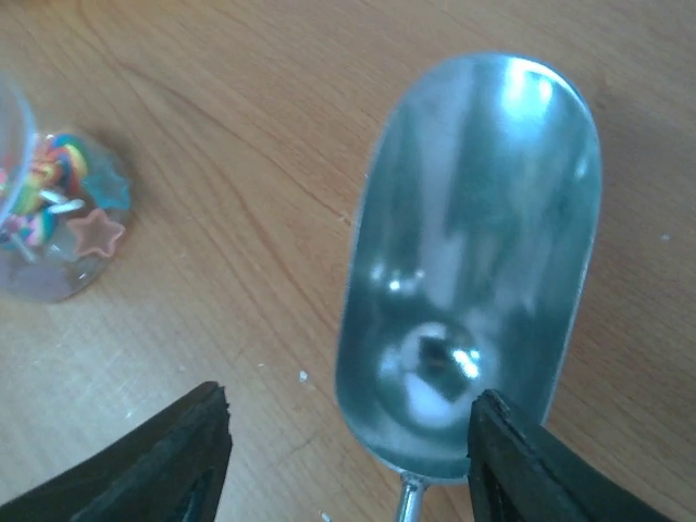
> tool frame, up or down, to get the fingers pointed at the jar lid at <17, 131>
Up.
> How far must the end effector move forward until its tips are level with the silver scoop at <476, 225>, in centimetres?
5.9 cm.
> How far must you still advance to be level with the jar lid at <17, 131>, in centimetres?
7.6 cm.
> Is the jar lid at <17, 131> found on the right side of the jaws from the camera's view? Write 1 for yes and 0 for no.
0
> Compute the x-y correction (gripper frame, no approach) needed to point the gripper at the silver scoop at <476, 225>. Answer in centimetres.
Right by 4.0 cm; up by 2.2 cm.
